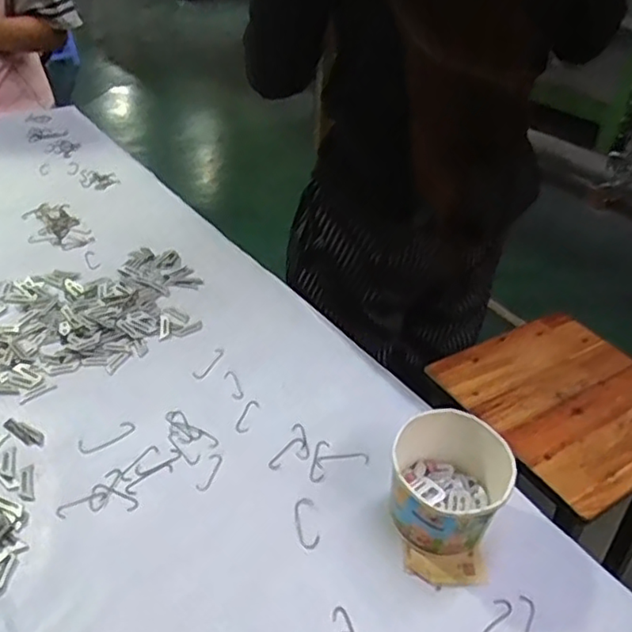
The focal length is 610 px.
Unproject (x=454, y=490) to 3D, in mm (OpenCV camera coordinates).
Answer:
(112, 141, 496)

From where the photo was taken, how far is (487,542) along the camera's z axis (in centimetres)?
48.4

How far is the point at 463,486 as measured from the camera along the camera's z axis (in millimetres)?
500

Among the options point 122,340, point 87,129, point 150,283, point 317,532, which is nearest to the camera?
point 317,532

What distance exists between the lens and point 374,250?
0.871 metres

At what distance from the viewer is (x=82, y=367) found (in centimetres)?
62.0

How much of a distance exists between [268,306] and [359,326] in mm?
336

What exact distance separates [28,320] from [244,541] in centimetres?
36.3

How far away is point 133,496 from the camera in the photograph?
504mm

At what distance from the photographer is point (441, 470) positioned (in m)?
0.517

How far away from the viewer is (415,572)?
46.4 centimetres

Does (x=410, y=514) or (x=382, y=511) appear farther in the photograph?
(x=382, y=511)

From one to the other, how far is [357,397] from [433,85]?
33.5 cm

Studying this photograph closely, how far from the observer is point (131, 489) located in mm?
509

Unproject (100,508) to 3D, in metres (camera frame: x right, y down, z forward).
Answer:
(-0.174, 0.155, 0.494)

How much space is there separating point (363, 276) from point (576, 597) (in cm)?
55.1

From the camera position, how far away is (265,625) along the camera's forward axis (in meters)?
0.429

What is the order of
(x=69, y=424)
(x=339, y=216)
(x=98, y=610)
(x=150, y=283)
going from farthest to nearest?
1. (x=339, y=216)
2. (x=150, y=283)
3. (x=69, y=424)
4. (x=98, y=610)

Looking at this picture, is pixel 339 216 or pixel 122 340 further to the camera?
pixel 339 216

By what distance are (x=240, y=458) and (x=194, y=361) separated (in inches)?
5.47

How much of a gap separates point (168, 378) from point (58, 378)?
10.6 centimetres

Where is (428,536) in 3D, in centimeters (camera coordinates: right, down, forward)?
(8.3, 16.3, 45.4)

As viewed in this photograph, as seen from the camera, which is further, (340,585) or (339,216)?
(339,216)
